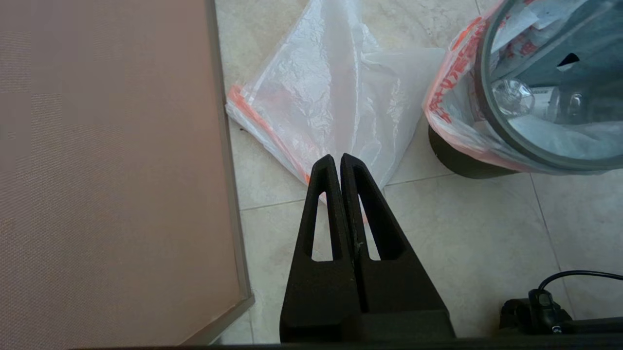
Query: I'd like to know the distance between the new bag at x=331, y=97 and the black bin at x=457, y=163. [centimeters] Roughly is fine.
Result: Around 28 centimeters, point to point.
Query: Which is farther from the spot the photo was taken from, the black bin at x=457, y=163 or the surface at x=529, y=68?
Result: I'd go with the black bin at x=457, y=163.
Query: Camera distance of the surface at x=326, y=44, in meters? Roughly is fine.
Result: I'd say 0.64 meters.
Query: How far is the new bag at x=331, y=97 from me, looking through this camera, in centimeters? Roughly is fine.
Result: Depth: 65 centimeters.
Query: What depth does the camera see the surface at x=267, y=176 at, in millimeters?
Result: 686 millimeters or so.
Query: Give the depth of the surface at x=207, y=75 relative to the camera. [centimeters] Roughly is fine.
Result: The surface at x=207, y=75 sits about 64 centimeters away.
